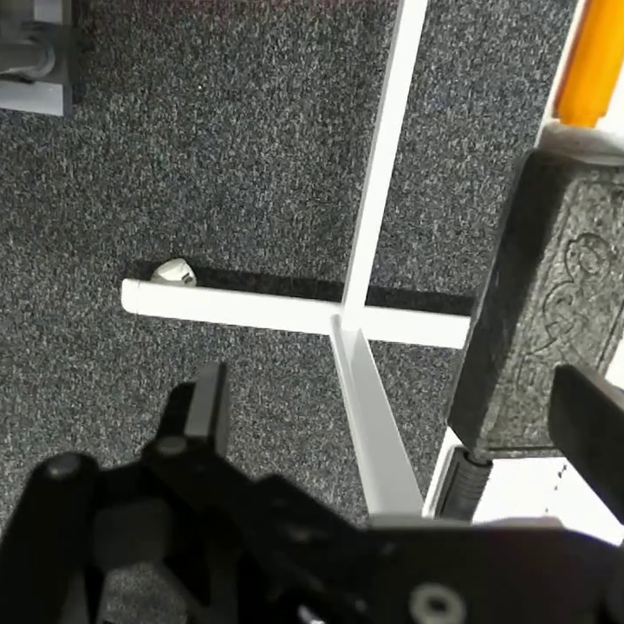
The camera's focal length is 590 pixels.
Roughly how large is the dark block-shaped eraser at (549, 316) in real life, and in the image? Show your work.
Physical size ~ 12.4 cm
Edge pixels: (497, 457), (607, 164)
Size in the image = sqrt((607 - 497)**2 + (457 - 164)**2) = 313 px
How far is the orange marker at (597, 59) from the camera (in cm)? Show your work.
Physical size ~ 1.7 cm
Edge pixels: (572, 52), (620, 67)
Size in the image = sqrt((620 - 572)**2 + (67 - 52)**2) = 50 px
Distance = focal length * physical size / size in the image = 590 * 1.7 / 50 = 20.1 cm
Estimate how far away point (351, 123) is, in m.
0.981
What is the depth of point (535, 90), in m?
0.964
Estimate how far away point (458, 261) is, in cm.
108.3
